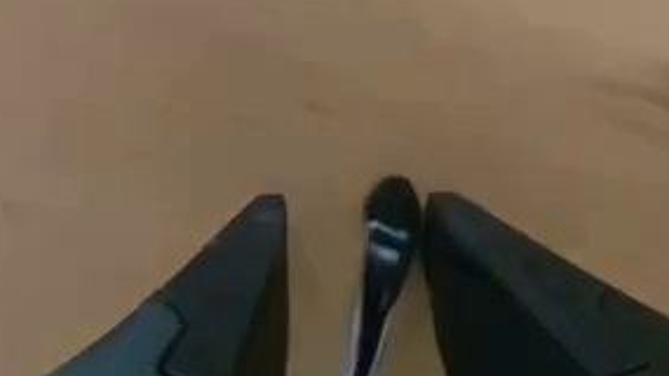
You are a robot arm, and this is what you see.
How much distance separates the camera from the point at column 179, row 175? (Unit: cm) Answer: The depth is 11.4 cm.
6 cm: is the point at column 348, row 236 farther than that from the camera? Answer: Yes
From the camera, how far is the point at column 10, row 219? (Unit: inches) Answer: The camera is 4.5 in from the point at column 10, row 219.
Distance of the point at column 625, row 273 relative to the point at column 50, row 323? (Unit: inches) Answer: Roughly 3.4 in.
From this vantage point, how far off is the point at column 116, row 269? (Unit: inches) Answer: 4.6 in or so.
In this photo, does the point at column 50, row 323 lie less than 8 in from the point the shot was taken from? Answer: Yes
